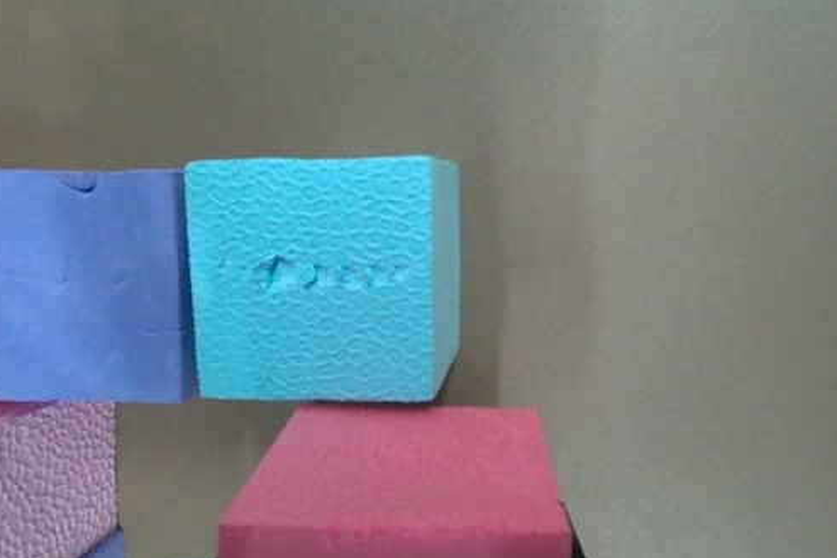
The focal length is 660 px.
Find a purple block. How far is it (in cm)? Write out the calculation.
Position in the image: (73, 256)
Opposite edges: (76, 173), (76, 399)
Span in pixels = 399 - 173 = 226 px
True span ≈ 5.7 cm
Depth = focal length * true span / span in pixels = 660 * 5.7 / 226 = 16.6 cm
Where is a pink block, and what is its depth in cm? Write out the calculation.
Position in the image: (393, 541)
Opposite edges: (219, 553), (570, 553)
Span in pixels = 570 - 219 = 351 px
True span ≈ 5.9 cm
Depth = focal length * true span / span in pixels = 660 * 5.9 / 351 = 11.1 cm
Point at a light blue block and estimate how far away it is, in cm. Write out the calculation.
Position in the image: (326, 260)
Opposite edges: (321, 160), (326, 397)
Span in pixels = sqrt((326 - 321)^2 + (397 - 160)^2) = 237 px
True span ≈ 5.6 cm
Depth = focal length * true span / span in pixels = 660 * 5.6 / 237 = 15.6 cm
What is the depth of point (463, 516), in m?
0.11
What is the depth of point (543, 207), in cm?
20.5
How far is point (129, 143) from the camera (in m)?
0.21
